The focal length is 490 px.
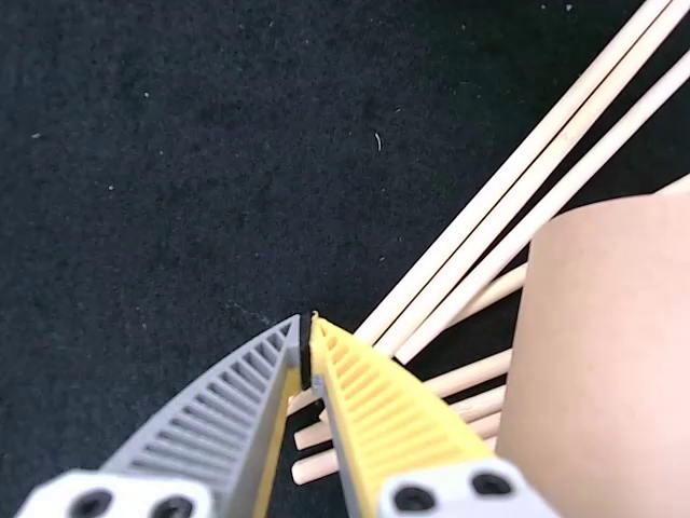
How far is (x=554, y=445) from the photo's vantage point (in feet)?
0.288

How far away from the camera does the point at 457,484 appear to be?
2.90 inches

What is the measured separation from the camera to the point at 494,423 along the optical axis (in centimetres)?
13.4

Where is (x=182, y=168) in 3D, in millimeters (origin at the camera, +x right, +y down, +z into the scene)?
(-42, -23, 135)

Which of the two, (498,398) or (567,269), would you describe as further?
(498,398)

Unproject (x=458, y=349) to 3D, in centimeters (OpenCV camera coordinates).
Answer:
(3.5, 2.7, 13.8)

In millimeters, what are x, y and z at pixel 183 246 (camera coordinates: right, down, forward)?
(-41, -2, 134)

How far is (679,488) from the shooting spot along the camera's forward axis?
75 millimetres

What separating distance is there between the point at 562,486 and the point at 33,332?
0.128 metres

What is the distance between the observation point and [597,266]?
0.311ft

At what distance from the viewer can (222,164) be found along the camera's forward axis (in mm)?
136

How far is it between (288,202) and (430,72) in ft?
0.184

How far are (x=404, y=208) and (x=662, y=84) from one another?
8.3cm

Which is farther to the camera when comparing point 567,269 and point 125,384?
point 125,384

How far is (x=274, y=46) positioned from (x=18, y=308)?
99 millimetres

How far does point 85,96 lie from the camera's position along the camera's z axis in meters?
0.135

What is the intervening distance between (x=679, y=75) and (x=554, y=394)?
4.30 inches

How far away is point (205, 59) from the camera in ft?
0.453

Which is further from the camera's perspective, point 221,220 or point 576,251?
point 221,220

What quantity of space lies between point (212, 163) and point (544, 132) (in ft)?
0.307

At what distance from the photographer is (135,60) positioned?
13.7 cm
